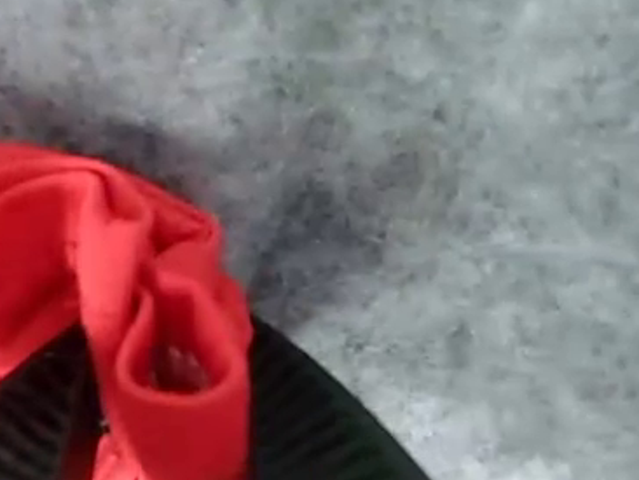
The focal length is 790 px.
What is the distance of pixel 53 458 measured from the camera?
9.3 centimetres

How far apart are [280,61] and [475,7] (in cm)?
2.3

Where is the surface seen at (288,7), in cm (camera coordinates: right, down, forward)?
(-0.4, -2.8, 9.5)

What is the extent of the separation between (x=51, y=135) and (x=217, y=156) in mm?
24

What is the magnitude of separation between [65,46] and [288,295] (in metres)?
0.046

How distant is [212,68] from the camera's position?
100mm

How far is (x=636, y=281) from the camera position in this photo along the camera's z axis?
10.7 cm

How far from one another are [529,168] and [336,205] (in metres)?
0.024

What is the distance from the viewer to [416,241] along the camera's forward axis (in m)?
0.107

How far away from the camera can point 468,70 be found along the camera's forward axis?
0.319 feet

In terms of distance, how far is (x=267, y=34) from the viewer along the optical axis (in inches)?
3.82

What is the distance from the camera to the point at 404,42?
0.096 metres

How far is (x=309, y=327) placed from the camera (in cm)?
11.5

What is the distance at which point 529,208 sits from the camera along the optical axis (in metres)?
0.104

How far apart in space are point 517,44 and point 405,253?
0.098ft

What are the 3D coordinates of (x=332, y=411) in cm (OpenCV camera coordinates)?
(0.2, 2.3, 10.6)

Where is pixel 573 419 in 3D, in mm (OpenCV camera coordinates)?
(35, 25, 117)

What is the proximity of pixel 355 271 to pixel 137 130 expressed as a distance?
0.035 meters
